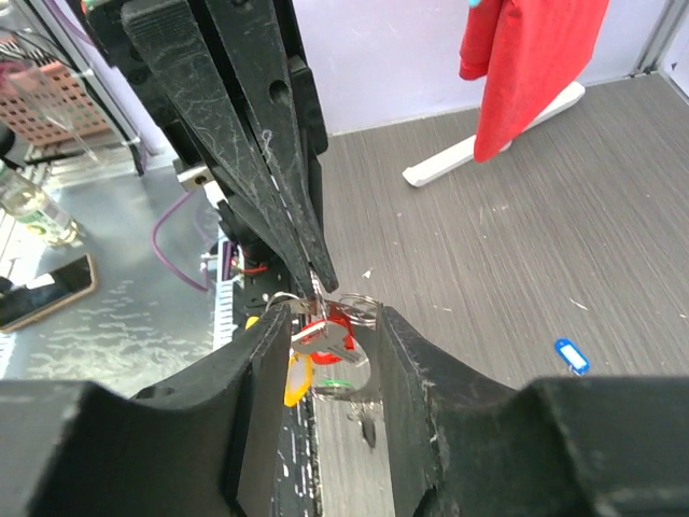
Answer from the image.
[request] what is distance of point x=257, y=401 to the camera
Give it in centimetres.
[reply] ~8.7 cm
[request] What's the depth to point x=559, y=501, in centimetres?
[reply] ~3.3 cm
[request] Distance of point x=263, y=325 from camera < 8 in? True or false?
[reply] True
